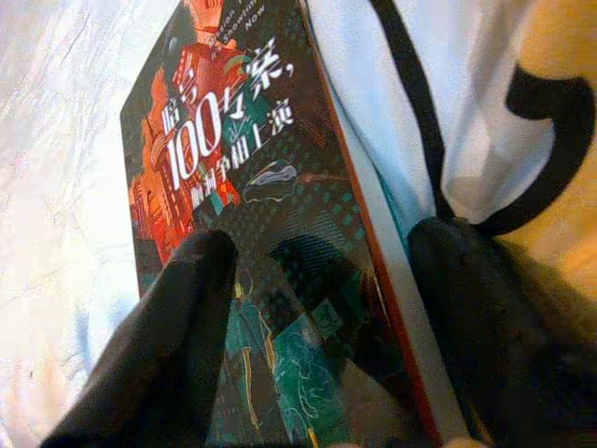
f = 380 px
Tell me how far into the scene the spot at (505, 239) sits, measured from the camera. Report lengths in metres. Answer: Around 0.085 metres.
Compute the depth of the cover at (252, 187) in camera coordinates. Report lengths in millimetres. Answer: It's about 127 millimetres away.
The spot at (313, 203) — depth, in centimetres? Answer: 10.6 centimetres from the camera.
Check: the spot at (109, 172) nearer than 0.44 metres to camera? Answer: Yes.
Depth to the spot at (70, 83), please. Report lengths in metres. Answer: About 0.321 metres.
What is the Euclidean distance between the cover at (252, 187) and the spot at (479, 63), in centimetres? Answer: I get 7.5 centimetres.
